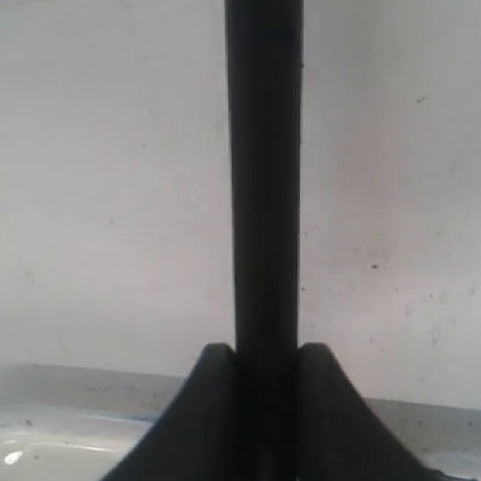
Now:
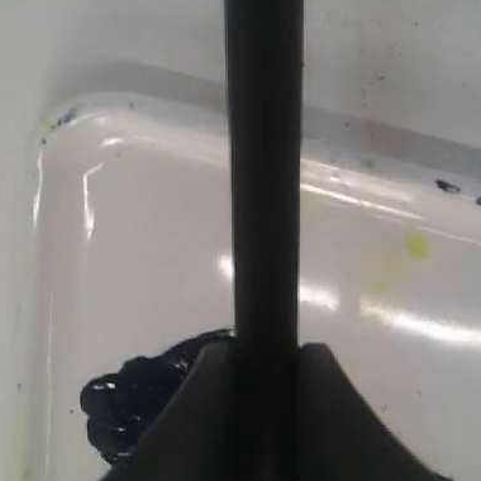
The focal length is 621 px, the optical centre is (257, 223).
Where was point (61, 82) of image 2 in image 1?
out of view
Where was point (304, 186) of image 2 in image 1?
hidden
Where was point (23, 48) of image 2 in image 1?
out of view
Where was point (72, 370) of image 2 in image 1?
out of view
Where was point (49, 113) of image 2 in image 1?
out of view
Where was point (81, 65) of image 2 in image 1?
out of view
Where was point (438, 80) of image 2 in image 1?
[337, 354]
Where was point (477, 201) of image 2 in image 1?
hidden
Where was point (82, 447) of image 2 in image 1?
out of view
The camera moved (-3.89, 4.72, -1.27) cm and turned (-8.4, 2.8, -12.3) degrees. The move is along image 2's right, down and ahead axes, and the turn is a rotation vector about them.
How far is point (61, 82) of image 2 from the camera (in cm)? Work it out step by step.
Same point in image 1: out of view, so can't triangulate
Depth by eye ≈ 18.3 cm
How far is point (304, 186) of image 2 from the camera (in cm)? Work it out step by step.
Same point in image 1: hidden, so can't triangulate
Depth by eye ≈ 17.7 cm
